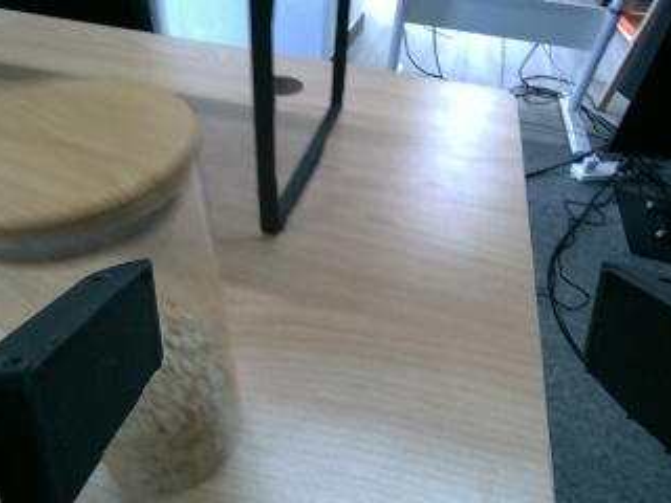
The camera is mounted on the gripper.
Find the depth of the point at (409, 68). Answer in cm. Reply in plain English.
It's roughly 202.1 centimeters from the lens.
Distance, the point at (409, 68) to the jar at (87, 252)? Answer in cm. Reply in plain English.
Just about 212.1 centimeters.
What's the extra depth of the point at (632, 32) beyond the jar at (87, 252)? Answer in cm. Reply in plain English.
Estimated 185.6 centimeters.
